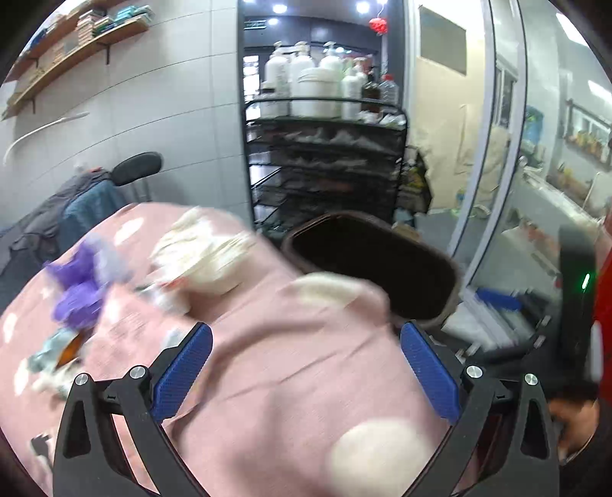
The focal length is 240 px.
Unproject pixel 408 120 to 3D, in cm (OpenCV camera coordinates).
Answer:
(24.5, -33.1, 46.5)

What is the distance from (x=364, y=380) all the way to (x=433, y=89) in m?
1.78

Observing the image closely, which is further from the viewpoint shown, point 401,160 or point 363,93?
point 363,93

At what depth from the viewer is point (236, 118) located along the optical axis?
1.03 m

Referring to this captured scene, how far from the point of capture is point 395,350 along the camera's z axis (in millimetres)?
185

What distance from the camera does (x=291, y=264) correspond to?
36.4 cm

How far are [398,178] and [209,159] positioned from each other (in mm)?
1001

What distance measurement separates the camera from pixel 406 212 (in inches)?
32.41

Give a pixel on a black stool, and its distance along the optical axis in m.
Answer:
(138,168), 0.904 m

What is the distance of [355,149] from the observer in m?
0.57

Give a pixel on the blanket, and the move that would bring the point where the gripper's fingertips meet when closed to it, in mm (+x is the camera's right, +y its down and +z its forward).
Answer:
[275, 363], offset (-23, 46, 33)

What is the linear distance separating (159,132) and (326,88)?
0.94m

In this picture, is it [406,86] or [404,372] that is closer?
[404,372]

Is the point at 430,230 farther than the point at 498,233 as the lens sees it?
Yes

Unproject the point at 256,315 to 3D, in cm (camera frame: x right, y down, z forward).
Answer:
(-4.1, 4.7, 18.3)

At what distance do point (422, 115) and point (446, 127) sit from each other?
10.95 inches

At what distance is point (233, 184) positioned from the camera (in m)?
1.25

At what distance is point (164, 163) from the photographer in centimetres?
103.8

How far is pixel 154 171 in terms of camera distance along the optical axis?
3.104 ft
